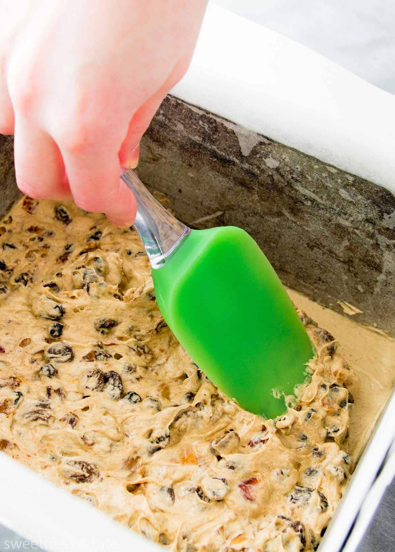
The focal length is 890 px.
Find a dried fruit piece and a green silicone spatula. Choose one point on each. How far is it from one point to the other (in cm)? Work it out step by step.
Dried fruit piece: at (82, 471), depth ≈ 36.9 cm
Green silicone spatula: at (224, 306), depth ≈ 40.1 cm
Offset across the image ≈ 9.0 cm
Depth offset = 40.1 - 36.9 = 3.2 cm
Distance = sqrt(offset across the image^2 + depth offset^2) = sqrt(9.0^2 + 3.2^2) = 9.6 cm
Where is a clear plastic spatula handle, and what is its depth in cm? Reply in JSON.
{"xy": [155, 223], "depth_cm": 40.5}
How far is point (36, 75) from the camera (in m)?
0.272
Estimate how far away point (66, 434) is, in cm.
38.5
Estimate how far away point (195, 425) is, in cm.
39.6
